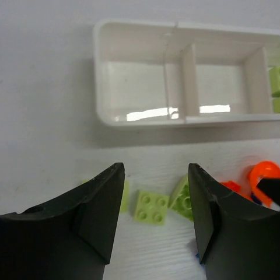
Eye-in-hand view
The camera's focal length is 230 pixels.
The off-center distance of the green brick at (151, 206) from the gripper centerline is 0.4 inches left.
Along the tool axis, the green brick at (151, 206) sits beyond the tool tip by 0.6 inches.
